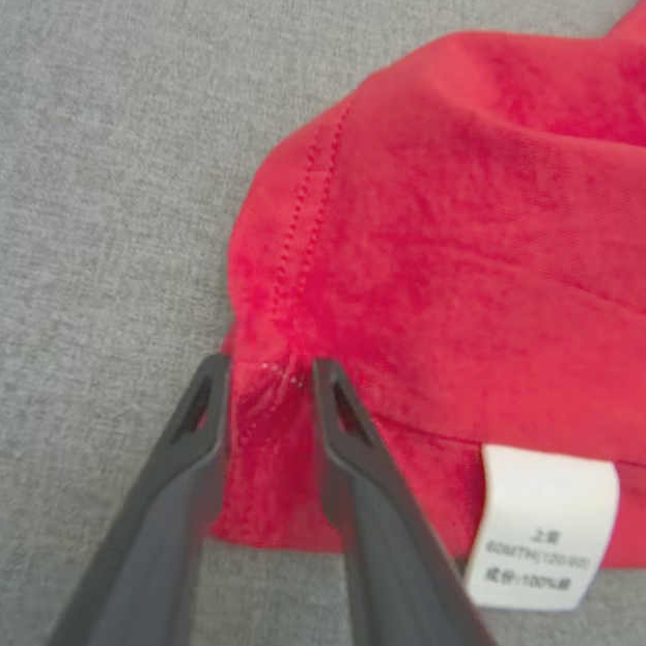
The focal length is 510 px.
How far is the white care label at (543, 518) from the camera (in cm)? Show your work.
Physical span ≈ 3.0 cm
Edges: (530, 610), (553, 454)
Span in pixels = √((553 − 530)² + (610 − 454)²) = 158 px
Distance from the camera = focal length × physical span ÷ span in pixels = 510 × 3.0 ÷ 158 = 9.7 cm
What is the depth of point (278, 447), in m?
0.100
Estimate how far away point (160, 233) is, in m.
0.115
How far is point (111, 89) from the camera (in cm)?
12.8
